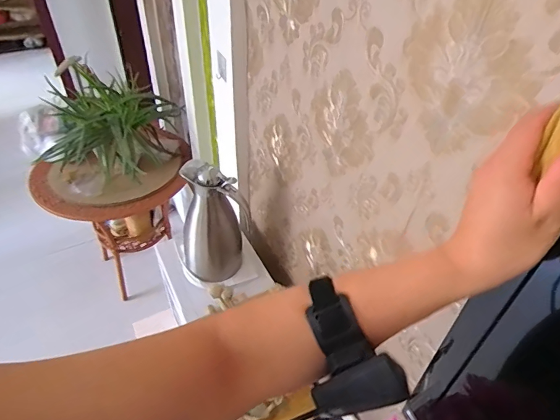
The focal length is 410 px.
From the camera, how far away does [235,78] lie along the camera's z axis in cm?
90.7

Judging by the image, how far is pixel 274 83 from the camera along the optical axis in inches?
31.33

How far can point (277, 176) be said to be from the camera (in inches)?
35.76

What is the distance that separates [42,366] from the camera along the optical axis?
0.265 metres

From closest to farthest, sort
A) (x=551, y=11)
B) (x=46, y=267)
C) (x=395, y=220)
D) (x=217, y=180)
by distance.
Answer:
(x=551, y=11) < (x=395, y=220) < (x=217, y=180) < (x=46, y=267)

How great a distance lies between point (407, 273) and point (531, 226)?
0.291 ft

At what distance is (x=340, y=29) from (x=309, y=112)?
0.166 m

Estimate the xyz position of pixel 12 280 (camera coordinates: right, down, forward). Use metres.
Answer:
(-1.142, 0.299, 1.726)

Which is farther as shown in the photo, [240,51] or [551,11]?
[240,51]

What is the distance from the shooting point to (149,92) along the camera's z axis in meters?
1.372

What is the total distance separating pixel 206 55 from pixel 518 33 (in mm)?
851

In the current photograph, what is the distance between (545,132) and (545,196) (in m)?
0.045

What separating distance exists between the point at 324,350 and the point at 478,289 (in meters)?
0.124

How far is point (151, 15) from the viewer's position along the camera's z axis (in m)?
1.401

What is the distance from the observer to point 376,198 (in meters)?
0.598

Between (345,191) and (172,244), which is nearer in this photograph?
(345,191)

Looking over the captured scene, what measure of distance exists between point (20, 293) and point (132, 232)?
2.113ft

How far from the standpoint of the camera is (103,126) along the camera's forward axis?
46.34 inches

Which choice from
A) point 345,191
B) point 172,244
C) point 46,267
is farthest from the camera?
point 46,267

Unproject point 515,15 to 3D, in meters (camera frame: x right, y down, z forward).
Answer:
(0.202, -0.167, 0.347)

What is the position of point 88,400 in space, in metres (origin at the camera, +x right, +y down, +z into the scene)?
(-0.129, 0.128, 0.272)

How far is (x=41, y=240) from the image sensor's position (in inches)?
68.73

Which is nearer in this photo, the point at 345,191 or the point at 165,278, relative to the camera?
the point at 345,191
